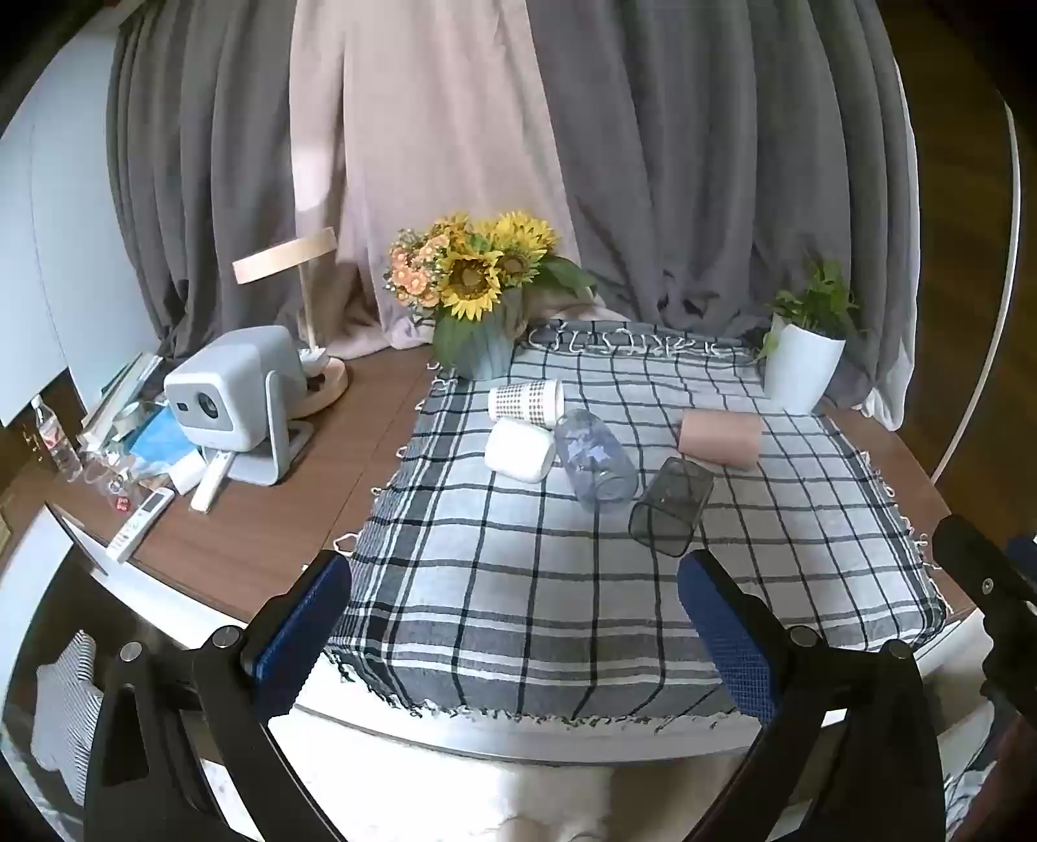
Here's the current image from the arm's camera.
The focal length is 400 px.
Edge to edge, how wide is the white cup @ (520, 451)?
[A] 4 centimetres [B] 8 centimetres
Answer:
B
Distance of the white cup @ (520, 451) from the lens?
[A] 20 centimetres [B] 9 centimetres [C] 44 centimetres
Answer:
C
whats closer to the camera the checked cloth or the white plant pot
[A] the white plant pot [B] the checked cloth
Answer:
B
